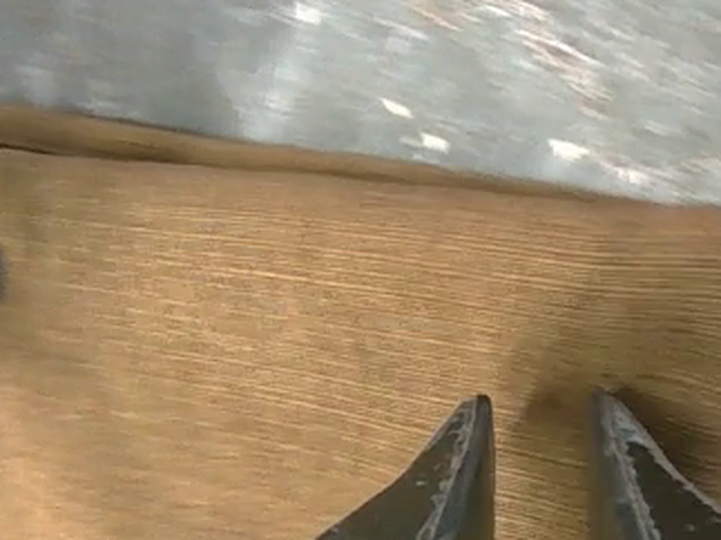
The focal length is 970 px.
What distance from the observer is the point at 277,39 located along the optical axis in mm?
199

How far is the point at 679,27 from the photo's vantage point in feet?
0.477

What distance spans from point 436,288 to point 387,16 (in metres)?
0.053

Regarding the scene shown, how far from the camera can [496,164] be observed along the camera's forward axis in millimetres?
165

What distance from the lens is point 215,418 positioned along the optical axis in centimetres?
19.8

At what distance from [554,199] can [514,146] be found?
0.014 metres

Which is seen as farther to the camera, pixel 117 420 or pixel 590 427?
pixel 117 420

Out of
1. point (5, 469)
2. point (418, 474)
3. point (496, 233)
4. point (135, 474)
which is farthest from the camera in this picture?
point (5, 469)

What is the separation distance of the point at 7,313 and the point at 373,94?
4.12 inches

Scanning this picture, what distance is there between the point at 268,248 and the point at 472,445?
0.079m

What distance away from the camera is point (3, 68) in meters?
0.254

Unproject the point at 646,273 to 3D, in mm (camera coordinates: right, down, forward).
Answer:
(43, 0, 141)

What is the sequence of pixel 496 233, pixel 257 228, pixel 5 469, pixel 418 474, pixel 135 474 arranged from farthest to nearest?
pixel 5 469
pixel 135 474
pixel 257 228
pixel 496 233
pixel 418 474

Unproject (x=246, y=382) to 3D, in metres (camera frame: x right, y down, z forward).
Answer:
(-0.021, 0.022, 0.192)

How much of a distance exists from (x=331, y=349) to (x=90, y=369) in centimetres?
6.6

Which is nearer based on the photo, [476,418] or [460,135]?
[476,418]

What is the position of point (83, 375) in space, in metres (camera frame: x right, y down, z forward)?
(-0.057, 0.023, 0.221)

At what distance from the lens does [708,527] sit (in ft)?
0.289

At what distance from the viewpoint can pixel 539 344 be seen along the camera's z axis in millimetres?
153

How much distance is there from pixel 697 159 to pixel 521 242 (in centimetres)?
3.1

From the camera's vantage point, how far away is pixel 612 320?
0.474ft

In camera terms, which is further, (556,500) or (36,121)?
(36,121)

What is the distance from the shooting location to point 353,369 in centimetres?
17.6
